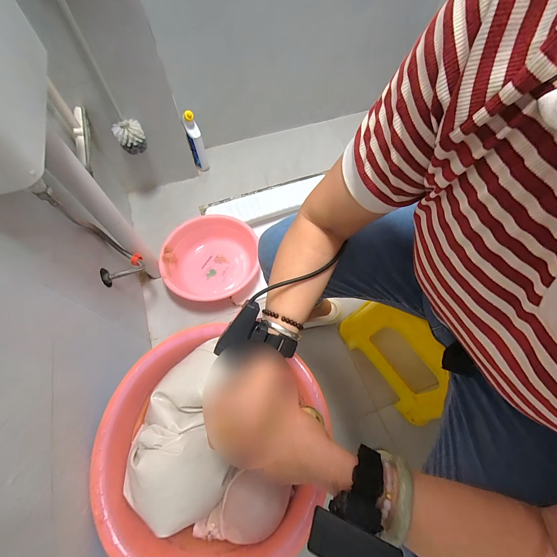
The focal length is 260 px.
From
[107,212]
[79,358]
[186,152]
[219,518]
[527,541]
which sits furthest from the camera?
[186,152]

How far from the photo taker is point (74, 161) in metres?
0.514

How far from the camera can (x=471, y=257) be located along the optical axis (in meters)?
0.193

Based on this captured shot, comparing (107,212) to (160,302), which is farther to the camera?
(160,302)

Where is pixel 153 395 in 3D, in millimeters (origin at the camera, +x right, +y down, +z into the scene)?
(-203, 191, 431)

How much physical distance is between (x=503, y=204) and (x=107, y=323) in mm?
685

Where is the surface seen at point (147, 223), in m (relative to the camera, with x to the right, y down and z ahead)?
(-0.482, -0.201, 0.972)

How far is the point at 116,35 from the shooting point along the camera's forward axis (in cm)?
77.4

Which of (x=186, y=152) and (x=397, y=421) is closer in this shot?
(x=397, y=421)

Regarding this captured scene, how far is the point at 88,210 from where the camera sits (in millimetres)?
600

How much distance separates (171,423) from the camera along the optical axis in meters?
0.410

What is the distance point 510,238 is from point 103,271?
0.733m

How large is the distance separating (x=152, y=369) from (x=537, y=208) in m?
0.517

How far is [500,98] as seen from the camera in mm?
145

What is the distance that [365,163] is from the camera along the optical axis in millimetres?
230

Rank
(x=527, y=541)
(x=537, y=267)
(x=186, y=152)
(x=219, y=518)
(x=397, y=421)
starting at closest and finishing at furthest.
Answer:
(x=537, y=267) → (x=527, y=541) → (x=219, y=518) → (x=397, y=421) → (x=186, y=152)

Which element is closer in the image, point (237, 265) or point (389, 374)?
point (389, 374)

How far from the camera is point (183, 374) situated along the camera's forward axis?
1.451 feet

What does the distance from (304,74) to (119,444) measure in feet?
4.231

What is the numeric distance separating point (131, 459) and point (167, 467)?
6.5cm

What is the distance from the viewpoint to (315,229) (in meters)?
0.308

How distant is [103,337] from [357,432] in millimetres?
657

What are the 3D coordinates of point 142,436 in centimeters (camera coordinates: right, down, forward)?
(-20.4, 23.8, 39.7)
